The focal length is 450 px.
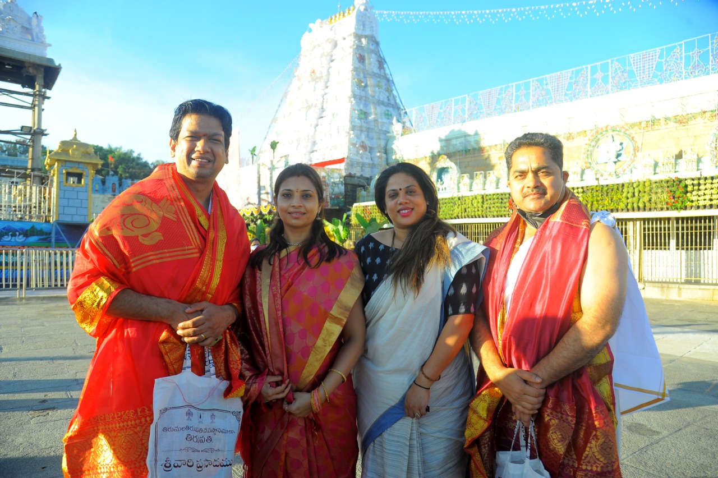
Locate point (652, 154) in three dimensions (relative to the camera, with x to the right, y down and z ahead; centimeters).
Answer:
(884, -256, 1369)

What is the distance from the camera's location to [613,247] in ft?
5.44

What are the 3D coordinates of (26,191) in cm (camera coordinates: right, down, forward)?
(-1074, -153, 1469)

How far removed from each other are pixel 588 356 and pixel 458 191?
14.3m

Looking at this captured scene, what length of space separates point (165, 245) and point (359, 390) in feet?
3.44

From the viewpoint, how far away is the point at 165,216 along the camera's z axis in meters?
1.78

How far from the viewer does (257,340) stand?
1.91m

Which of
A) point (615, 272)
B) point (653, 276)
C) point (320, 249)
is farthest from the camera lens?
point (653, 276)

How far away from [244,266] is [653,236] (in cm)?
1185

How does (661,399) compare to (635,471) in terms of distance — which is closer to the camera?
(661,399)

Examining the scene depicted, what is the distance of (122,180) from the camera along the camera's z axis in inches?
1105

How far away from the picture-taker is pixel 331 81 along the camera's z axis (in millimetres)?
23516

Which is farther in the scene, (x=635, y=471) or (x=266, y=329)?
(x=635, y=471)

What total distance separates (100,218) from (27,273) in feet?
35.7

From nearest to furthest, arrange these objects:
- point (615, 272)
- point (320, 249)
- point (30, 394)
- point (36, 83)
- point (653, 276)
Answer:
1. point (615, 272)
2. point (320, 249)
3. point (30, 394)
4. point (653, 276)
5. point (36, 83)

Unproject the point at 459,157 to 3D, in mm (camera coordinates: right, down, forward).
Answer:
(4167, -3397, 18922)

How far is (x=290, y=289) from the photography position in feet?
6.33

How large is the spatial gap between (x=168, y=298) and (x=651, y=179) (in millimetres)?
12099

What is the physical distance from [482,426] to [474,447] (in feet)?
0.33

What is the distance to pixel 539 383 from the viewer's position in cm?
166

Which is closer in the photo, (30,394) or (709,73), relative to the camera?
(30,394)

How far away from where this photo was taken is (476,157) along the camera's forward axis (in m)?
18.4

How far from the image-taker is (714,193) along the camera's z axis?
996 cm
